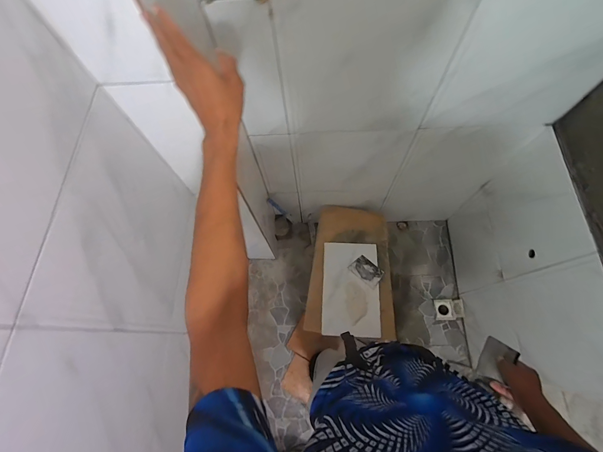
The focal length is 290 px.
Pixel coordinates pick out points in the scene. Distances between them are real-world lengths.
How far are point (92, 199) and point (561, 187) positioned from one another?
1.13 m

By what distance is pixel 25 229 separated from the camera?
0.37 metres

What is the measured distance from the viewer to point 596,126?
757 mm

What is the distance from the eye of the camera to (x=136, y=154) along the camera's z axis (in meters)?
0.58

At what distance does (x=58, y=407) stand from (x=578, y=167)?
4.079 ft

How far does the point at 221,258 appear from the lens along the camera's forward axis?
34.3cm

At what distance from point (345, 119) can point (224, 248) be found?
2.067 feet

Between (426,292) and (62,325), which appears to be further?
(426,292)

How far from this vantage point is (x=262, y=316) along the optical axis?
4.505ft

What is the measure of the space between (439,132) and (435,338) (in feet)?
3.01

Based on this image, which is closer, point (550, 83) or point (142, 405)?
point (142, 405)

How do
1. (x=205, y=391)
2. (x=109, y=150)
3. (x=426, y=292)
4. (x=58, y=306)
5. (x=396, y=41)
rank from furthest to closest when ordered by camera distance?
1. (x=426, y=292)
2. (x=396, y=41)
3. (x=109, y=150)
4. (x=58, y=306)
5. (x=205, y=391)

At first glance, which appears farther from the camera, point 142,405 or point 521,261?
point 521,261

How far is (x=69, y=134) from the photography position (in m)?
0.43

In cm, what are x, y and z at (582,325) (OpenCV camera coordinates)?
(75.3, 26.7, 78.1)

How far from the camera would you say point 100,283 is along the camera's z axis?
47.8cm

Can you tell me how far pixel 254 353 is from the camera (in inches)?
52.05

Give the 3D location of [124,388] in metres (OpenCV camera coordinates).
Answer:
(-0.319, 0.293, 0.524)

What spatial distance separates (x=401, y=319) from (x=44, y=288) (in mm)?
1330

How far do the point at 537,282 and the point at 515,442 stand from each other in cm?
83.7

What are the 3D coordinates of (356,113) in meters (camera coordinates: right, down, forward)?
(0.152, -0.313, 0.808)

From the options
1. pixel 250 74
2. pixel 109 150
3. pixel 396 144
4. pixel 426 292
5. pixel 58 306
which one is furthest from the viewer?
pixel 426 292

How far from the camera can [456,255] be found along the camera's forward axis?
139.6 cm
